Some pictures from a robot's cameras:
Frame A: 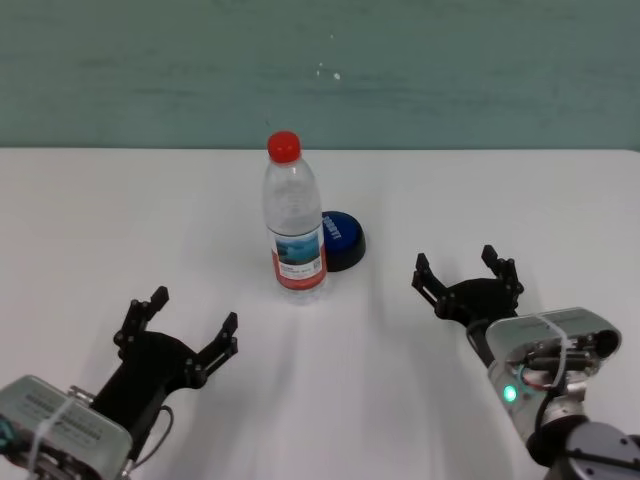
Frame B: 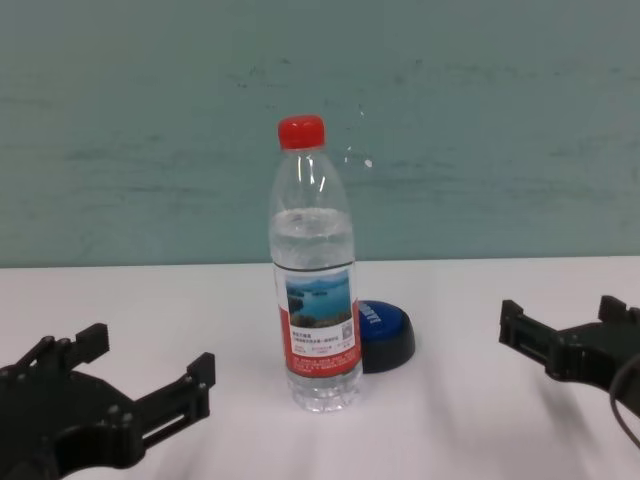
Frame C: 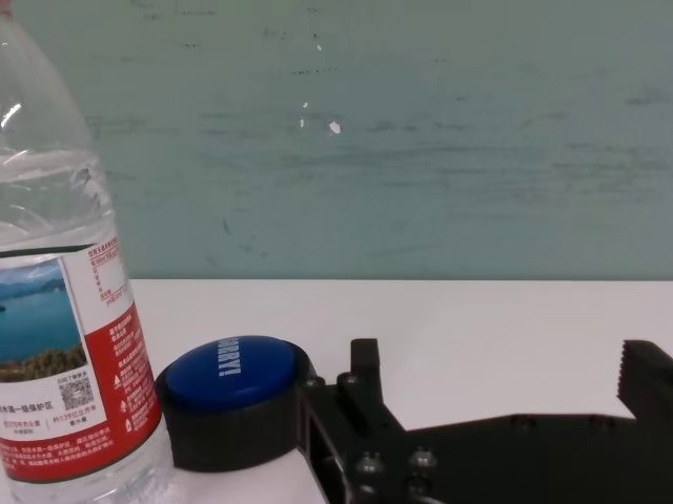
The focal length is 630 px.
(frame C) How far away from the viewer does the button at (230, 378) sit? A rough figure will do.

The depth is 30 centimeters.

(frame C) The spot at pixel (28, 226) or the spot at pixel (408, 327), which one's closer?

The spot at pixel (28, 226), I think.

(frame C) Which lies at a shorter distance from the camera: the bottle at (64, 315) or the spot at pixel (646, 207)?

The closer one is the bottle at (64, 315).

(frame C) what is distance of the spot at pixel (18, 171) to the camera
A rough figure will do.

Roughly 21 centimeters from the viewpoint.

